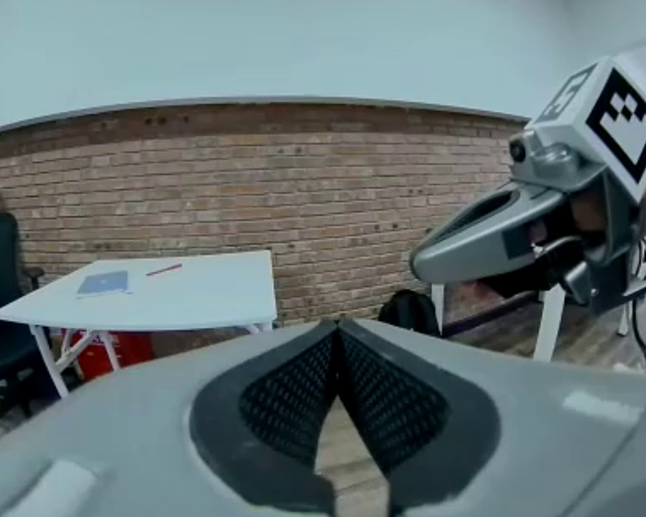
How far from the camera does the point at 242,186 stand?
1160 mm

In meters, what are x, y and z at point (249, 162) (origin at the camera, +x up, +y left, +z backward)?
(0.442, 0.357, -1.138)

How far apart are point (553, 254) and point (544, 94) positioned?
7.044 feet

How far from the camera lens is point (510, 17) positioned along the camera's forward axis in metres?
1.023

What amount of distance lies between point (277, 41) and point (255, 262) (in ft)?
3.207

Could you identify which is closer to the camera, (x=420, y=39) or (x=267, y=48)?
(x=267, y=48)

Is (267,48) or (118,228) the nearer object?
(267,48)

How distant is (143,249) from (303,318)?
0.874 meters

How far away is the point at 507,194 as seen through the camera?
0.160m

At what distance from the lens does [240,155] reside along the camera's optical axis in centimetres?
112.2

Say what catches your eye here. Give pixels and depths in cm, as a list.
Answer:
- notebook (104, 281): 73.3 cm
- pen (164, 267): 92.2 cm
- desk (208, 291): 72.3 cm

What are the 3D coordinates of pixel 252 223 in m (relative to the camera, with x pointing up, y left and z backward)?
(0.159, 0.339, -1.214)

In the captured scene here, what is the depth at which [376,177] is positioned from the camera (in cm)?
127.9

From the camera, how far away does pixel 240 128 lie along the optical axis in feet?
3.570

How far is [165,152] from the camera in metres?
1.048

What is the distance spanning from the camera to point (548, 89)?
1228 mm

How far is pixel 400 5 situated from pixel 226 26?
0.928m

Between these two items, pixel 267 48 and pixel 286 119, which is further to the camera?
pixel 286 119
